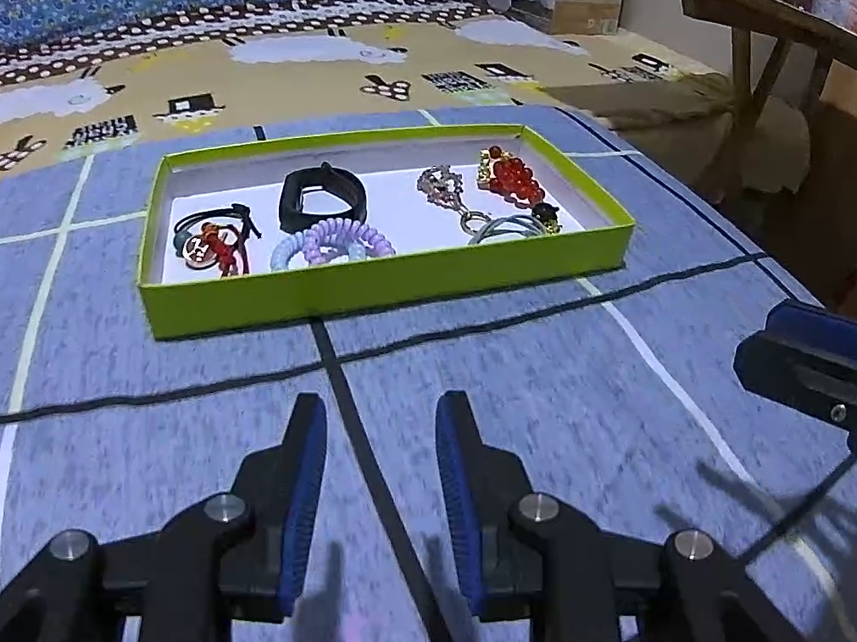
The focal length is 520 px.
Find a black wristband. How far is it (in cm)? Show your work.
Pixel: (336, 182)
Edges: (278, 202), (365, 189)
Size in the image = sqrt((365 - 278)**2 + (202 - 189)**2) = 88 px
Real size ~ 5.7 cm
Depth = focal length * real size / size in the image = 520 * 5.7 / 88 = 33.7 cm
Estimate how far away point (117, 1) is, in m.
1.100
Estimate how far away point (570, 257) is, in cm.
28.3
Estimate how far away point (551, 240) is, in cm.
27.1
